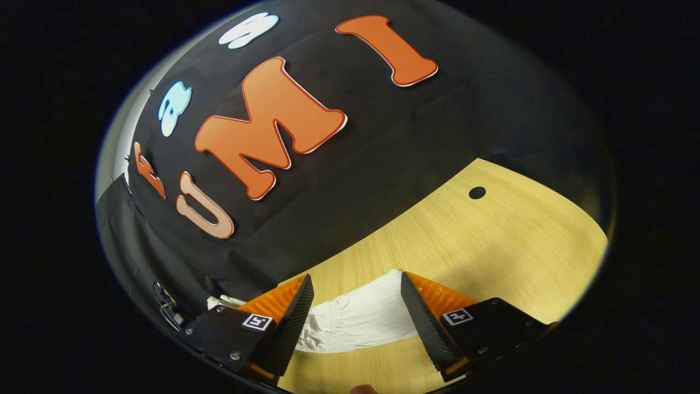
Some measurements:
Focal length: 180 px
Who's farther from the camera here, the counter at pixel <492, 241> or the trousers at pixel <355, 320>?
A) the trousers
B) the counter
A
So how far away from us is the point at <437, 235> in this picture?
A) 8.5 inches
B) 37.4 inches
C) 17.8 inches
C
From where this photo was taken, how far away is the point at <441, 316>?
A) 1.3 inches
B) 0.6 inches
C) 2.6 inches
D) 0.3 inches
C
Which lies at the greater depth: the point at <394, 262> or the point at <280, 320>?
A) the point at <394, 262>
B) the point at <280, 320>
A
